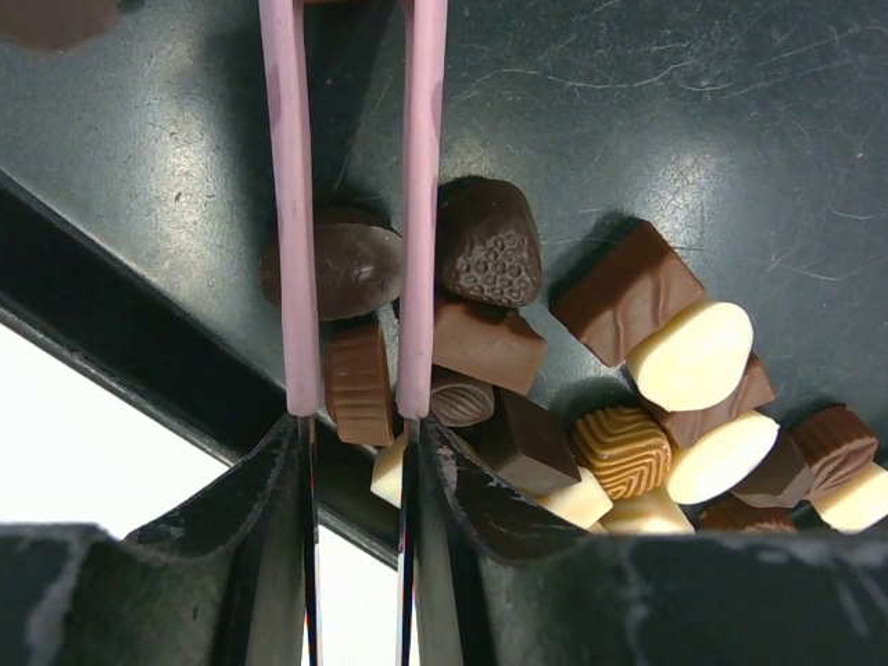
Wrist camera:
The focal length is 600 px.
Tell me if the chocolate at x=638, y=287 would slide into a 2 cm opening without touching the sides.
No.
How far do you reckon the chocolate at x=638, y=287 is from the black tray at x=54, y=176?
Around 14.4 cm.
Can you tell me whether the chocolate at x=638, y=287 or the black tray is closer to the camera?
The black tray.
